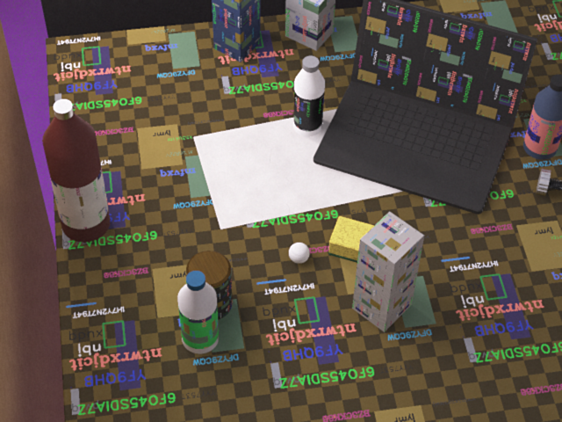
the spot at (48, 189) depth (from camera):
3.26 m
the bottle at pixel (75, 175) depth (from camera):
1.97 m
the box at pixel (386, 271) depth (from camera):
1.88 m
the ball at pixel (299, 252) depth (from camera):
2.07 m
